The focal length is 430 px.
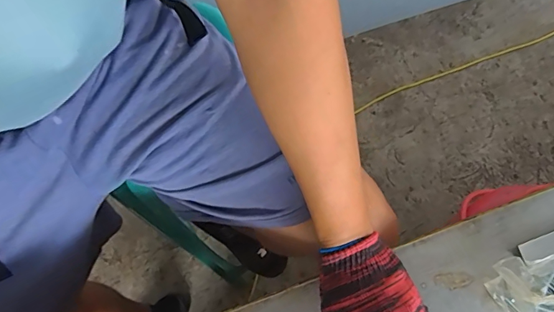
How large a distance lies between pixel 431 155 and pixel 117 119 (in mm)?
963

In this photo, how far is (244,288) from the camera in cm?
117.7

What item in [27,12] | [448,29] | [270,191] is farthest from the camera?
[448,29]

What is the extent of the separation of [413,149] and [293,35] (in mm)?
1005

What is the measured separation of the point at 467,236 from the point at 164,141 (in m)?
0.332

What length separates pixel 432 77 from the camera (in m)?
1.296

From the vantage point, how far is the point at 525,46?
1253mm

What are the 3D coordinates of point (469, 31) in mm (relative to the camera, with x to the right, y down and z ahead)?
(607, -388, 1330)

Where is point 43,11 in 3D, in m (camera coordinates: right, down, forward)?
(-0.146, -0.090, 0.313)

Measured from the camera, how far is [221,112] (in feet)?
1.513

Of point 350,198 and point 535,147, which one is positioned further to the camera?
point 535,147

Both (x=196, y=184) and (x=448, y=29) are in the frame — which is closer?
(x=196, y=184)

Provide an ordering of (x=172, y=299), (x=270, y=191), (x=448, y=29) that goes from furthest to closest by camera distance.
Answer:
(x=448, y=29)
(x=172, y=299)
(x=270, y=191)

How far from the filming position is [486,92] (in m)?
1.251

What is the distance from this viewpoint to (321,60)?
322 mm

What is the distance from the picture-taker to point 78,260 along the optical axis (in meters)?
0.680

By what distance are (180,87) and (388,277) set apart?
0.279 meters

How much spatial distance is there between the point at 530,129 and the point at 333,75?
1104 millimetres

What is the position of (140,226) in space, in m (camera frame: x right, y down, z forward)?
(-0.389, 0.214, 1.317)

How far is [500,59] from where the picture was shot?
4.160 feet

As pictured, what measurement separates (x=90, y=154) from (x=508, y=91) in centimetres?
118.8

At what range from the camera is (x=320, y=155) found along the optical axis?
1.186ft

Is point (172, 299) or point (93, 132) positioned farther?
point (172, 299)
